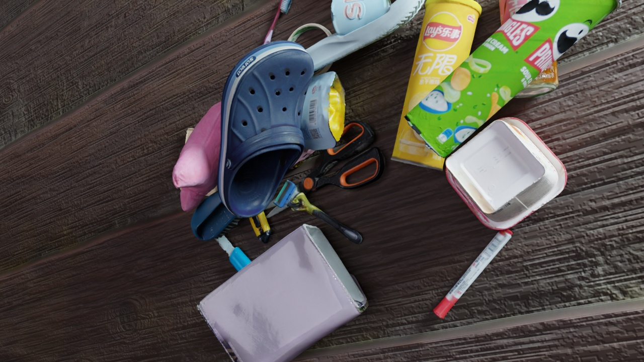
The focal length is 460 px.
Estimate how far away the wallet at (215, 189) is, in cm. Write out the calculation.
Edges: (186, 128), (212, 194)
Real size parallel to the image plane ~ 12.2 cm
Size in pixels = sqrt((212 - 186)**2 + (194 - 128)**2) = 71 px
Distance from the camera = focal length * real size / size in pixels = 460 * 12.2 / 71 = 79.0 cm
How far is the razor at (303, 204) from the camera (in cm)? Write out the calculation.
Edges: (283, 184), (360, 243)
Real size parallel to the image plane ~ 14.4 cm
Size in pixels = sqrt((360 - 283)**2 + (243 - 184)**2) = 97 px
Distance from the camera = focal length * real size / size in pixels = 460 * 14.4 / 97 = 68.3 cm
